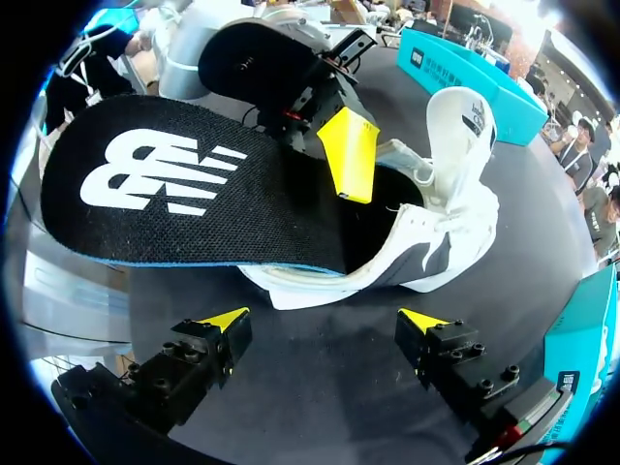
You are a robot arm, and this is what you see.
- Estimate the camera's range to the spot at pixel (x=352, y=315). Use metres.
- 0.195 m
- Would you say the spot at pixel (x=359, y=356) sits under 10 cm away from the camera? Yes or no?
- No
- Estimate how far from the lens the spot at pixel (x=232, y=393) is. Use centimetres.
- 16.0 cm
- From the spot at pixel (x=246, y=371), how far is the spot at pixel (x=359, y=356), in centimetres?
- 12.1 cm
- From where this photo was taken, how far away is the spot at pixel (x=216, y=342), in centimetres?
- 6.6 cm
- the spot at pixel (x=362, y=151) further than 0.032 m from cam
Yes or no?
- Yes
